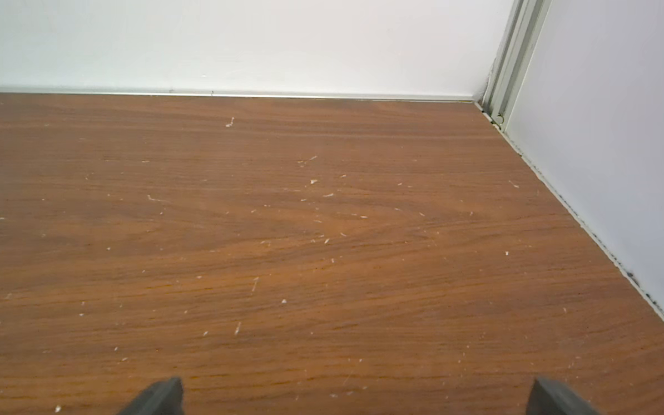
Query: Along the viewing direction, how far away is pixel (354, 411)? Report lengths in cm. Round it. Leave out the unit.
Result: 20
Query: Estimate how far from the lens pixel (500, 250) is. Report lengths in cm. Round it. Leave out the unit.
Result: 30
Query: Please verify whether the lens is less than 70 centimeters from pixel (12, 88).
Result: yes
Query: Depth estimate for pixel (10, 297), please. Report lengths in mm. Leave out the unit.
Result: 232
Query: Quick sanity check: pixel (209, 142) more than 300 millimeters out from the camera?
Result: yes
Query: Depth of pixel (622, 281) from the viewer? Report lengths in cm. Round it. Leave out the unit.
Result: 28
